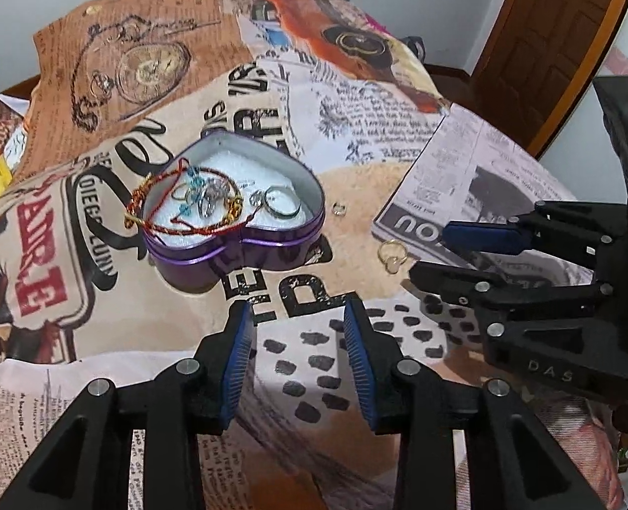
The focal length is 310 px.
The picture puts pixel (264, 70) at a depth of 29.7 centimetres.
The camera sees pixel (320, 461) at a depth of 10.6 centimetres.
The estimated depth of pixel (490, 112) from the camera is 162.8 centimetres.
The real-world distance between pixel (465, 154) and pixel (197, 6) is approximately 63.5 centimetres.
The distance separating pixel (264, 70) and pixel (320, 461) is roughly 35.5 centimetres.
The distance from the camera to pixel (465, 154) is 26.9 centimetres.
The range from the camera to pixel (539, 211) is 15.4 centimetres.
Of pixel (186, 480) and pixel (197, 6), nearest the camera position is pixel (186, 480).
